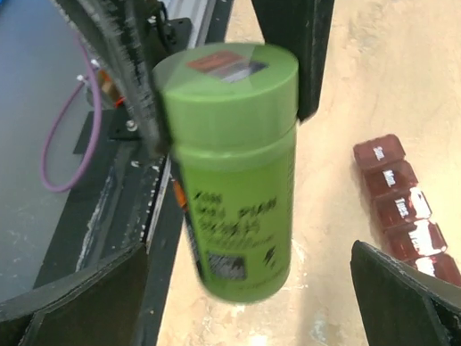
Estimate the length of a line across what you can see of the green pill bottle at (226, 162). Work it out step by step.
Actual size: about 10.8 cm
Opposite edges: (226, 44), (226, 300)
Apparent size = 300 - 44 = 256 px
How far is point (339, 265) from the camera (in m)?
0.296
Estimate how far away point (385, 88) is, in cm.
36.1
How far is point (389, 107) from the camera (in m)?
0.350
